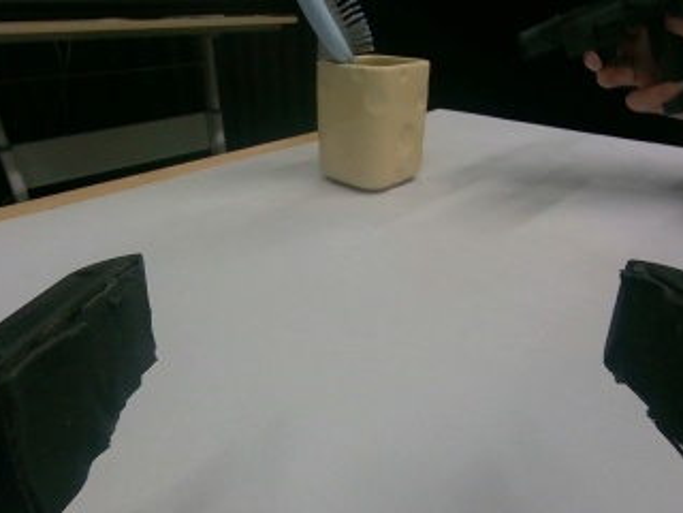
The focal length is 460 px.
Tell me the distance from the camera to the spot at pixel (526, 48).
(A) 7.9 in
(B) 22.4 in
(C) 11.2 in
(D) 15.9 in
D
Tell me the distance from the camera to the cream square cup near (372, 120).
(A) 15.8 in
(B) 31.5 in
A
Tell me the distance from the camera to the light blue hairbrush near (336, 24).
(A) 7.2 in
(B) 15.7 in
B
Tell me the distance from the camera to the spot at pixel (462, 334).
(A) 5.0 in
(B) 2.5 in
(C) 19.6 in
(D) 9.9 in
D
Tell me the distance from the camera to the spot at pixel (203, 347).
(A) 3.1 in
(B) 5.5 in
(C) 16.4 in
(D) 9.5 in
D
